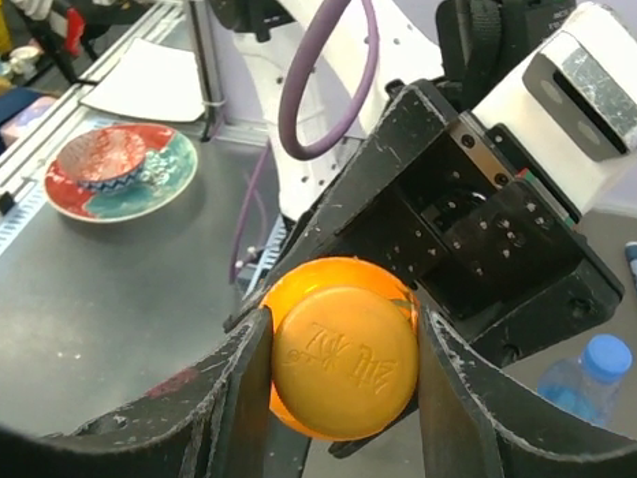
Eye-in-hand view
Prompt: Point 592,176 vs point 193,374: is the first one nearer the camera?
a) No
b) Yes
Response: a

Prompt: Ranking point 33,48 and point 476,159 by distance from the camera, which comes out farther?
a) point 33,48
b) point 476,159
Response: a

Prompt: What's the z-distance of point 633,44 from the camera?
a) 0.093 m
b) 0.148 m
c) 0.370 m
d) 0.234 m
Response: b

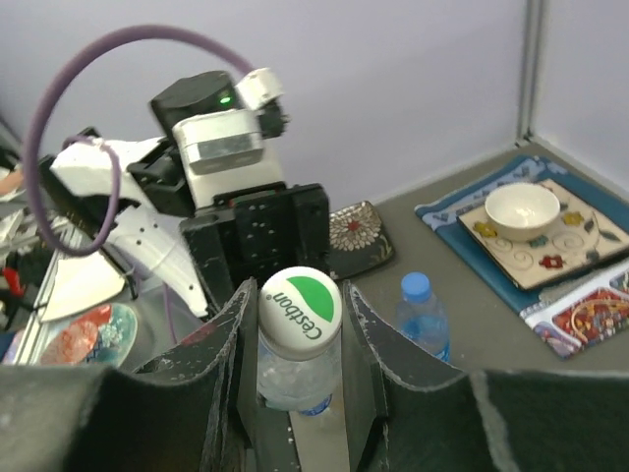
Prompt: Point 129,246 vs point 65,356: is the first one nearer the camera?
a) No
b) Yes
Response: b

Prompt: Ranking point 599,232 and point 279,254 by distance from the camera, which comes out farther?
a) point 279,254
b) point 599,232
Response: b

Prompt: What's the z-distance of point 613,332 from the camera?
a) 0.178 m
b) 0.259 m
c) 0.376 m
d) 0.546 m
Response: d

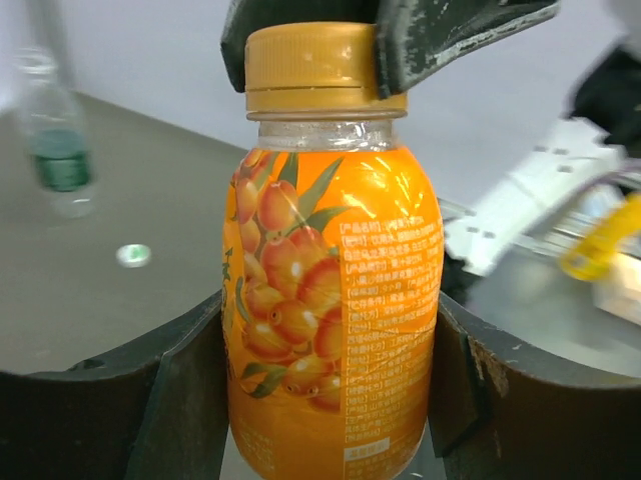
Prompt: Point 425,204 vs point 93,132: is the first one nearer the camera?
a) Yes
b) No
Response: a

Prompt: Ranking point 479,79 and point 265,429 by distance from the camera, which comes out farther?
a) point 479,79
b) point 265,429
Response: a

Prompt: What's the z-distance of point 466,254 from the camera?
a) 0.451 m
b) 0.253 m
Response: a

